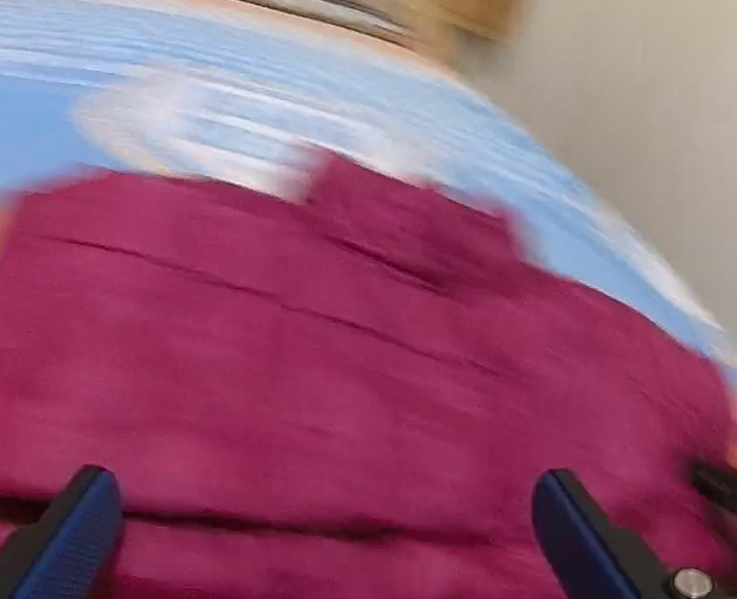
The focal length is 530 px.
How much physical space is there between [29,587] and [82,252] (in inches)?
7.23

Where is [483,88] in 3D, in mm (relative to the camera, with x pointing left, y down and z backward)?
(-437, -783, -1844)

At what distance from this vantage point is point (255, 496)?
16.2 cm

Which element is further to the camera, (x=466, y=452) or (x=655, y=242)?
(x=655, y=242)

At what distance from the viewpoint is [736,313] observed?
1.206 m

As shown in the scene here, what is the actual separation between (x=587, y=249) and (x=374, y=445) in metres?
0.448

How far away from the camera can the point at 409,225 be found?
348 millimetres

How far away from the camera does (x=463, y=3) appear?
158.7 centimetres

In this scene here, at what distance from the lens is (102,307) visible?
7.83 inches

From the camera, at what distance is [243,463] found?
0.171 m

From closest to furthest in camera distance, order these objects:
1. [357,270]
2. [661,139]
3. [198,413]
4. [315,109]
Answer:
[198,413]
[357,270]
[315,109]
[661,139]

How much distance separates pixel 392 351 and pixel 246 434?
10.0 cm

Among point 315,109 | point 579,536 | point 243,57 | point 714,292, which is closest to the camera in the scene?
point 579,536

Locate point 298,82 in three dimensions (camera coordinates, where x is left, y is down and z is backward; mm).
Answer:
(93, -304, -696)

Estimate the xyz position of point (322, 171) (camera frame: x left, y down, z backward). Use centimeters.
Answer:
(3.2, -9.1, -36.7)

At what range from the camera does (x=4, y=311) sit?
6.80 inches

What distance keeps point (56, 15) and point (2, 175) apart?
611 millimetres

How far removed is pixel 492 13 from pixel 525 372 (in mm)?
1694

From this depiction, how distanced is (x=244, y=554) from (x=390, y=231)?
0.240 metres

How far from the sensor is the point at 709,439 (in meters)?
0.284

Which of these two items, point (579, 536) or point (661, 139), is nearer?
point (579, 536)

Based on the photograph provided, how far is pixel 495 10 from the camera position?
5.222 ft

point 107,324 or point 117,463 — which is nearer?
point 117,463
